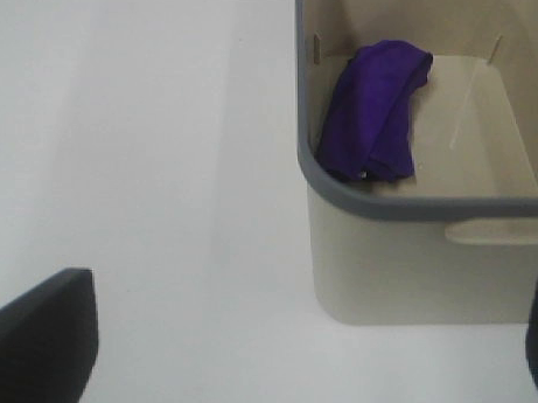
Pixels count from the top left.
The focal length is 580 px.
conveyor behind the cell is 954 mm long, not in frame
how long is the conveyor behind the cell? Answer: 954 mm
gripper pushed 820 millimeters where it points... still short of the folded purple towel at pixel [376, 110]? Reply YES or NO. Answer: NO.
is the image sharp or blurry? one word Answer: Blurry
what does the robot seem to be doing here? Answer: It looks like it's picking up or putting away a piece of cloth.
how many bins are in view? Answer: just one
State the lateral offset of the folded purple towel at pixel [376, 110] with respect to the gripper tips. Measure in mm. Roughly is fine. Just the number. Use signs: + is right. Answer: +66
